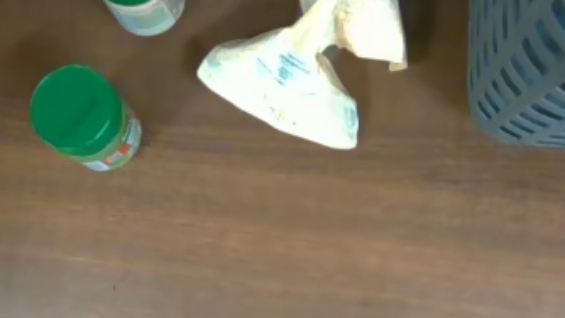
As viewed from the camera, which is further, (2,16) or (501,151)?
(2,16)

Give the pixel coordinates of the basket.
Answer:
[557,58]

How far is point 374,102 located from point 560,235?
0.181 metres

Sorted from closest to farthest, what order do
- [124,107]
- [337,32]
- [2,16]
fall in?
[124,107], [337,32], [2,16]

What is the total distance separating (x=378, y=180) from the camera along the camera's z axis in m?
0.469

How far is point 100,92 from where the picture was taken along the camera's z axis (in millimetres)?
404

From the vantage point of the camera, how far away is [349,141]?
460 millimetres

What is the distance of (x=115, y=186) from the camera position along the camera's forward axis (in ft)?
1.549

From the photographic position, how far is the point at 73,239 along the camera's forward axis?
1.517ft

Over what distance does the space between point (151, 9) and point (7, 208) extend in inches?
8.58

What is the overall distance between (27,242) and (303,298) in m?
0.247

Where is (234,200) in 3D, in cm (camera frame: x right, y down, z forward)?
(-4.2, 3.6, 46.7)

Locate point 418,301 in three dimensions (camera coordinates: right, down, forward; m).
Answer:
(0.108, 0.115, 0.446)

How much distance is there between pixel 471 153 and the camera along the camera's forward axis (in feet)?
1.549

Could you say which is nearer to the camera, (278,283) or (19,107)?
(278,283)

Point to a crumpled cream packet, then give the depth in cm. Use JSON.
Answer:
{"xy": [303, 46], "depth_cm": 42.8}

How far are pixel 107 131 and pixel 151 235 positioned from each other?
0.348ft

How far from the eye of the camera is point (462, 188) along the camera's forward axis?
0.465 m

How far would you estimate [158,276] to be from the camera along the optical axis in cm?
45.4
